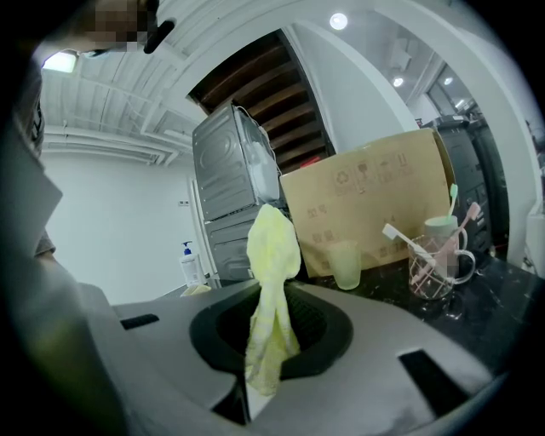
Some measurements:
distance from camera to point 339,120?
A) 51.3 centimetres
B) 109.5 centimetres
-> B) 109.5 centimetres
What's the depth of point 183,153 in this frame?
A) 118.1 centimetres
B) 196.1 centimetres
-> B) 196.1 centimetres
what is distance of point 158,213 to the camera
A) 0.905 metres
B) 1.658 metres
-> B) 1.658 metres
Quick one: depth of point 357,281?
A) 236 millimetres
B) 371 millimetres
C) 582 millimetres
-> A) 236 millimetres
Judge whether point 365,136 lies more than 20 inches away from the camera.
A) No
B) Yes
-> B) Yes
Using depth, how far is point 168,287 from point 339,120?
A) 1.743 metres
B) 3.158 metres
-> B) 3.158 metres
